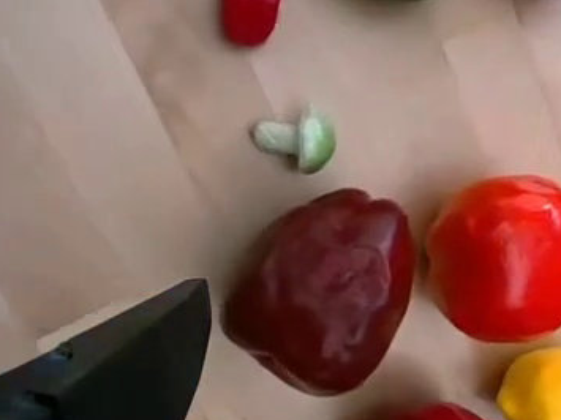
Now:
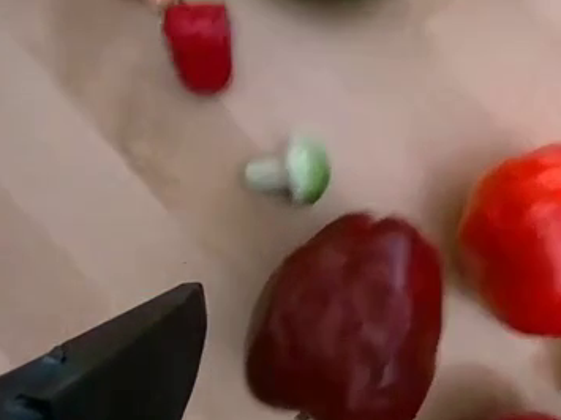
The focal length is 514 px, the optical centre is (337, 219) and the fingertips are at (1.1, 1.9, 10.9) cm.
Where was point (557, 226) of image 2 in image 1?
[520, 244]
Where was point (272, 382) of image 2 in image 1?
[254, 322]
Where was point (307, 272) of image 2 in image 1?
[306, 229]
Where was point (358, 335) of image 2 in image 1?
[342, 294]
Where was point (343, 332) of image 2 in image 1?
[330, 288]
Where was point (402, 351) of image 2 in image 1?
[372, 318]
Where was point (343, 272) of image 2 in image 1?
[337, 237]
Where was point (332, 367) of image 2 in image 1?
[315, 316]
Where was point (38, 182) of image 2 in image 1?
[53, 86]
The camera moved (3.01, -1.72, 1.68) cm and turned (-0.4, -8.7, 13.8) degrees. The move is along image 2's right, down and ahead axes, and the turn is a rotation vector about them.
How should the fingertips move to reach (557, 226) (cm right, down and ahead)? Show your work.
Match in image 1: (520, 244)
Lens distortion: small
With the camera's turn undone = (520, 244) rotated by (0.4, 8.7, -13.8) degrees = (613, 185)
Shift in x = 613 - 557 = 56 px
Pixels from centre = 613 - 337 = 276 px
Depth = (focal length × move right - pixels from centre × move ahead) / shift = (514 × 3.01 - 276 × 1.68) / 56 = (1547.14 - 463.68) / 56 = 1083.46 / 56 = 19.3 cm
Right of the camera = (x - centre x) × depth / focal length = (557 - 337) × 19.3 / 514 = 8.3 cm
Down from the camera = (y - centre y) × depth / focal length = (226 - 219) × 19.3 / 514 = 0.3 cm
Offset = (right, down, depth) - fingertips = (8.3, 0.3, 19.3) - (1.1, 1.9, 10.9) = (7.2, -1.6, 8.4) cm
Would the fingertips close on that exact spot? no
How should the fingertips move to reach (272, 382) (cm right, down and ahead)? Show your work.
Match in image 1: (254, 322)
Lens distortion: small
With the camera's turn undone = (254, 322) rotated by (0.4, 8.7, -13.8) degrees = (358, 325)
Shift in x = 358 - 272 = 86 px
Pixels from centre = 358 - 337 = 21 px
Depth = (focal length × move right - pixels from centre × move ahead) / shift = (514 × 3.01 - 21 × 1.68) / 86 = (1547.14 - 35.28) / 86 = 1511.86 / 86 = 17.6 cm
Right of the camera = (x - centre x) × depth / focal length = (272 - 337) × 17.6 / 514 = -2.2 cm
Down from the camera = (y - centre y) × depth / focal length = (382 - 219) × 17.6 / 514 = 5.6 cm
Offset = (right, down, depth) - fingertips = (-2.2, 5.6, 17.6) - (1.1, 1.9, 10.9) = (-3.3, 3.7, 6.7) cm
Would the fingertips close on that exact spot? no
